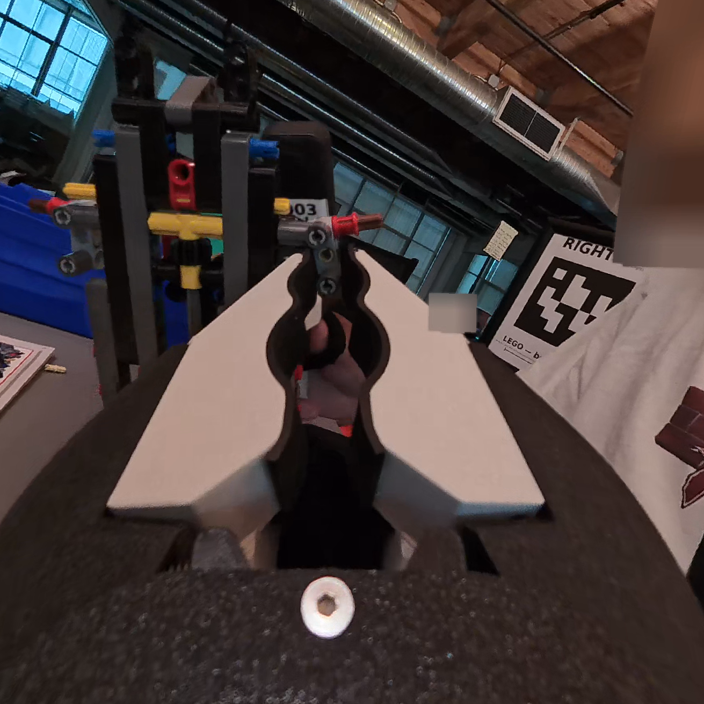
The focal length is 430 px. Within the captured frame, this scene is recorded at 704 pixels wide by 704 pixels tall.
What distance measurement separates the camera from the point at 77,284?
42.3cm

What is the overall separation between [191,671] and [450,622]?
0.092 feet

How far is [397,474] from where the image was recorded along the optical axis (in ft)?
0.238

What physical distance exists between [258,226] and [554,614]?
0.113 meters

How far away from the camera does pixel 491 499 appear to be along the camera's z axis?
0.069 m

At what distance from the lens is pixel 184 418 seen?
0.079 metres

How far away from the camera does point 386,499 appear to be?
0.075m

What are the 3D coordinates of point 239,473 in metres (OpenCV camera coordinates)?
(-0.018, 0.019, 0.070)

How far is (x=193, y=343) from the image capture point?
3.75 inches

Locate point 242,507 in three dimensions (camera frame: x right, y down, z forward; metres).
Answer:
(-0.017, 0.023, 0.069)

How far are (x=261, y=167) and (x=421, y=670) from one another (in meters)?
0.119

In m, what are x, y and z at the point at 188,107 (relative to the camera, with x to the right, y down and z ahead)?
(-0.046, -0.068, 0.112)

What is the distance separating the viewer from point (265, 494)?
71 mm

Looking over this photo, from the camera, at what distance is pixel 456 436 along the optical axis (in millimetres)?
78

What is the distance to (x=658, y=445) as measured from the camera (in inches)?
12.42
